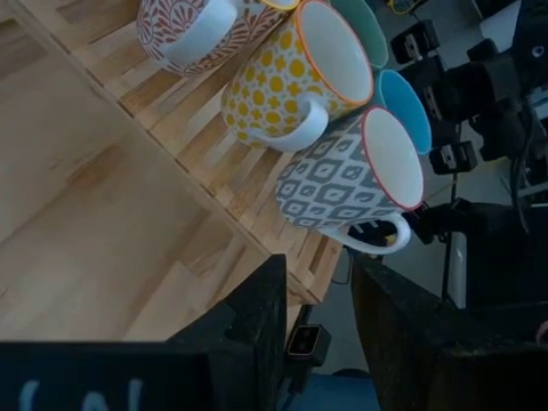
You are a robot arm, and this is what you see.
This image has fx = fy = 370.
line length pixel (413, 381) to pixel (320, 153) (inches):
9.4
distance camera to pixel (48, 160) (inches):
14.8
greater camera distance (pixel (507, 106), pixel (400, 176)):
pixel (507, 106)
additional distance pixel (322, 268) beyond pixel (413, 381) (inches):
11.2
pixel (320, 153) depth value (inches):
11.4
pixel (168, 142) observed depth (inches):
11.0
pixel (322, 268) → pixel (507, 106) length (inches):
11.4
